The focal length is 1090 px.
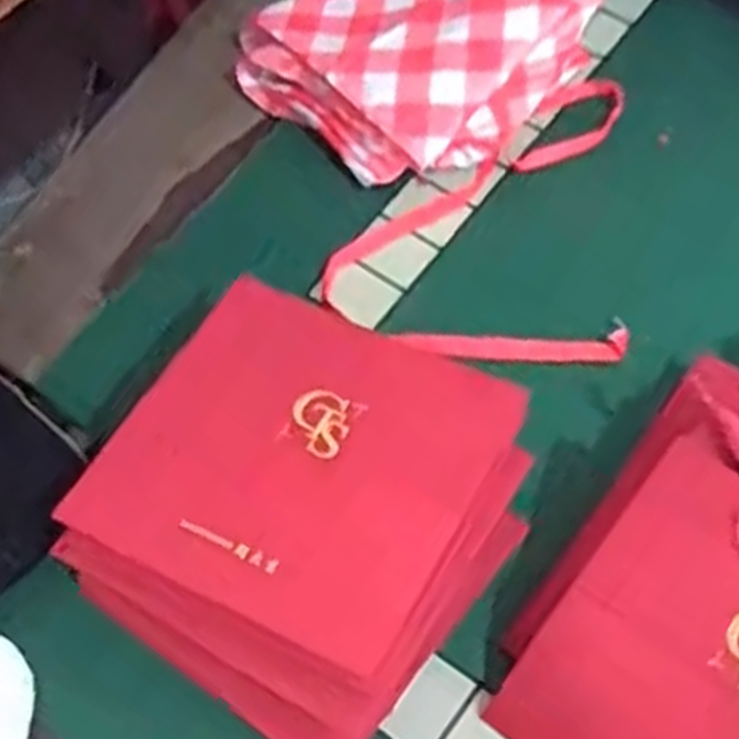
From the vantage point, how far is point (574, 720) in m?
0.422

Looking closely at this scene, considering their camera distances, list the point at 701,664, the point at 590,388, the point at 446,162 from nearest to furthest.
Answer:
the point at 701,664 < the point at 590,388 < the point at 446,162

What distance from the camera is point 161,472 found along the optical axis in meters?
0.421

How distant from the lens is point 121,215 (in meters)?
0.575

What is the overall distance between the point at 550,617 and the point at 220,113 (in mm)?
328

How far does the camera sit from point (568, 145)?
1.907 feet

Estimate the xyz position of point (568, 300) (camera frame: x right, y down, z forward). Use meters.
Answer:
(0.104, -0.036, 0.575)

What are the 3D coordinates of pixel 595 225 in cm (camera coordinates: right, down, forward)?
(12.2, -7.8, 59.8)

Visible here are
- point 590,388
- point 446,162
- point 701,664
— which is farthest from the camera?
point 446,162

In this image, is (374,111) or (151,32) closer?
(374,111)

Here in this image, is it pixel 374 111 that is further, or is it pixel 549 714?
pixel 374 111

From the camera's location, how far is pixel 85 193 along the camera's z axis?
0.580 metres

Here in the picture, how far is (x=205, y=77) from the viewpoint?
24.02 inches

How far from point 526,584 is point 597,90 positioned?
27.7 centimetres

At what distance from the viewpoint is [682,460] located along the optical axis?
16.80 inches

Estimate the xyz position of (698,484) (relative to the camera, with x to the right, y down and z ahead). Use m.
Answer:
(0.127, 0.045, 0.423)

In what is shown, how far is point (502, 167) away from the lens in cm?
57.4

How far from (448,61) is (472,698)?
0.309 metres

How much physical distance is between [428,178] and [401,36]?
2.91 inches

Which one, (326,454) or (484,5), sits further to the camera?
(484,5)

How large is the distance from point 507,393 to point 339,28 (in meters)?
0.254

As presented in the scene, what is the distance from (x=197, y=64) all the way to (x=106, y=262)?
131 mm

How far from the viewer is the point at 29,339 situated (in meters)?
0.541
